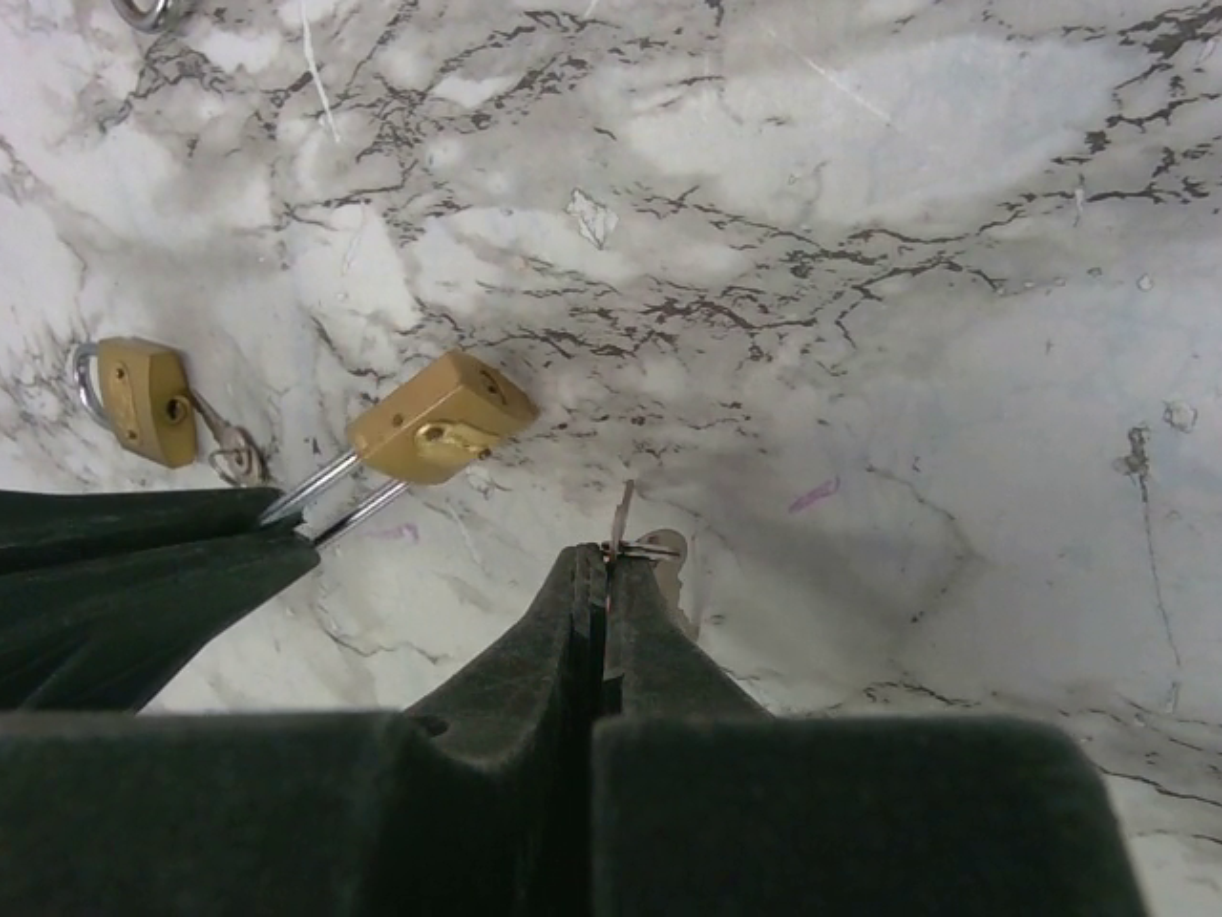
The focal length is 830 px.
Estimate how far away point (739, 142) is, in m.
0.135
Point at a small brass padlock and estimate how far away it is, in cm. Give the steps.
Location: (146, 392)
Edge pixels: (147, 341), (147, 457)
Size in the image = 457 − 341 = 116 px
Physical size ≈ 3.7 cm
Depth = focal length × physical size ÷ size in the image = 830 × 3.7 ÷ 116 = 26.5 cm
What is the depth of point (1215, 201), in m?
0.103
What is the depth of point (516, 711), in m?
0.080
